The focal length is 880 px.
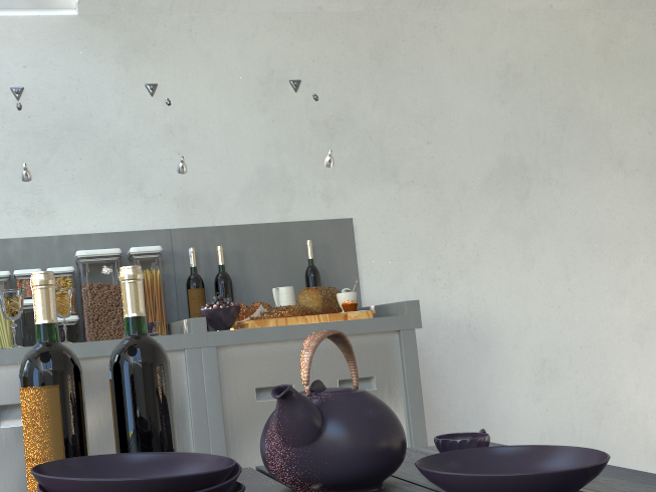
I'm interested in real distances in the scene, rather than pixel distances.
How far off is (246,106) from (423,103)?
0.78 metres

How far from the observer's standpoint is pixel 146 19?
3542mm

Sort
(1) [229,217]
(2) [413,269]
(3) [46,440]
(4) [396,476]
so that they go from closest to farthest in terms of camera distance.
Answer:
1. (3) [46,440]
2. (4) [396,476]
3. (1) [229,217]
4. (2) [413,269]

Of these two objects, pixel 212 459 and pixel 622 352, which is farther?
pixel 622 352

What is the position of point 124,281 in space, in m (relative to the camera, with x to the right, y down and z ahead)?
(-0.30, 0.05, 1.26)

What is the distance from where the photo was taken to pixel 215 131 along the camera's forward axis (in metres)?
3.58

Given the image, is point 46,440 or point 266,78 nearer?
point 46,440

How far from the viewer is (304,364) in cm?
122

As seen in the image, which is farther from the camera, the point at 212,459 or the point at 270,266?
the point at 270,266

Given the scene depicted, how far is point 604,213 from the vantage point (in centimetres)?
410

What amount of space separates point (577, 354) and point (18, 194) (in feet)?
8.04

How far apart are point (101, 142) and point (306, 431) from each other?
251 centimetres

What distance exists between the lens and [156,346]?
1247 millimetres

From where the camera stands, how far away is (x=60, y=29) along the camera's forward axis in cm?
343

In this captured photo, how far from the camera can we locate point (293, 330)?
2986 mm

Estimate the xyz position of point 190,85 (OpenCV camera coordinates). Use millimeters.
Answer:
(-553, -652, 3567)

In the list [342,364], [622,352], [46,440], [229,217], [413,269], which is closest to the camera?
[46,440]

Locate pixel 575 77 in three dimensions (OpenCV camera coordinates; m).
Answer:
(1.10, -0.75, 4.14)

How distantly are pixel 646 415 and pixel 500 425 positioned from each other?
0.70m

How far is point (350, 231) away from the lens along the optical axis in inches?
145

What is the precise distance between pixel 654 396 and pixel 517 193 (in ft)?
3.54

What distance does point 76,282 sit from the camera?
3.31m

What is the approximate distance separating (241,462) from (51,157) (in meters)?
1.40
